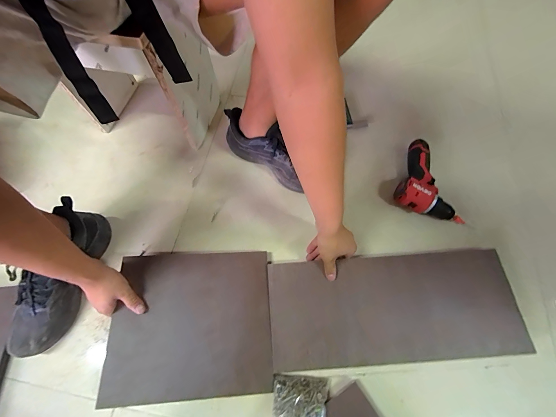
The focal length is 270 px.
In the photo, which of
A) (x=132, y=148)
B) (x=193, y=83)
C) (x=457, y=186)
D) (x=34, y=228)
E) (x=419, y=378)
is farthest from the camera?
(x=457, y=186)

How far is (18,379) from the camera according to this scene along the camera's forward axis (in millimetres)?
509

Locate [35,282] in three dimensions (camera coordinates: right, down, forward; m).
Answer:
(-0.446, 0.135, 0.491)

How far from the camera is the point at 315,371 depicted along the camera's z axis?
49.2cm

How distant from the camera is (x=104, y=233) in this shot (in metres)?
0.608

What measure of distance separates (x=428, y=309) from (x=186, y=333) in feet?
1.575

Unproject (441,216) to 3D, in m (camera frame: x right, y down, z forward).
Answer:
(0.382, 0.019, 0.624)

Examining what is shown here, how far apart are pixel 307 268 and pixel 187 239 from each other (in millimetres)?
286

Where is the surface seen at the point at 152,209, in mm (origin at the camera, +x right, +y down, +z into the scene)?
(-317, 2, 671)

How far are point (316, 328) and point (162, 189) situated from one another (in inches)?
19.77

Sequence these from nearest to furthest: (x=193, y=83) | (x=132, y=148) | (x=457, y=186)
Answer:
(x=193, y=83)
(x=132, y=148)
(x=457, y=186)

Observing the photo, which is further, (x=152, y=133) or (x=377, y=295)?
(x=152, y=133)

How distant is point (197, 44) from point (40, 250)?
0.524m

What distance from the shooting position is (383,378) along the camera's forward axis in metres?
0.501

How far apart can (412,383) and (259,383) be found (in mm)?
287

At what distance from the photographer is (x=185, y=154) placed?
72.3 cm

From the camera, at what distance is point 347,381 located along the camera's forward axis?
50.0 centimetres

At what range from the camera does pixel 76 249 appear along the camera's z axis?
0.427m

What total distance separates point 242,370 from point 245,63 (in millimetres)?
797

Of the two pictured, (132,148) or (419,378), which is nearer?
(419,378)

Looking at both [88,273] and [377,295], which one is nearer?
[88,273]

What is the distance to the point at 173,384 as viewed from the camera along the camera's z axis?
1.564 feet

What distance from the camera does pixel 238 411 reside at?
48.9 centimetres
